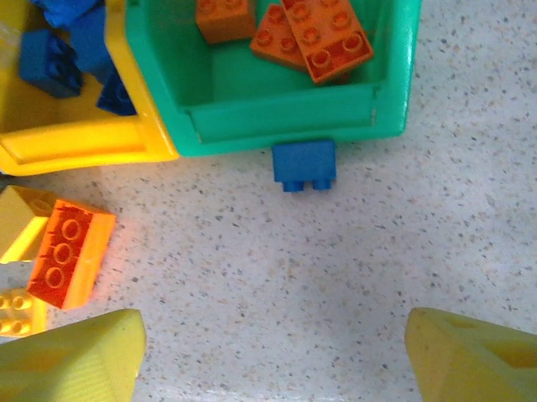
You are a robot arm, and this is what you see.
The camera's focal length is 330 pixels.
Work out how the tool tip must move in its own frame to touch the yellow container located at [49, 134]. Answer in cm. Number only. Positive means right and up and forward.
(-12.9, 2.6, 11.6)
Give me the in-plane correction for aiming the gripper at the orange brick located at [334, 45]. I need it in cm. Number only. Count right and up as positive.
(3.1, 7.1)
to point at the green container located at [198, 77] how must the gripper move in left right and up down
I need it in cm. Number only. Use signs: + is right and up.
(-4.3, 5.4)
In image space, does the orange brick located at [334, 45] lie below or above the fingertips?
above
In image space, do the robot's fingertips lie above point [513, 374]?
yes
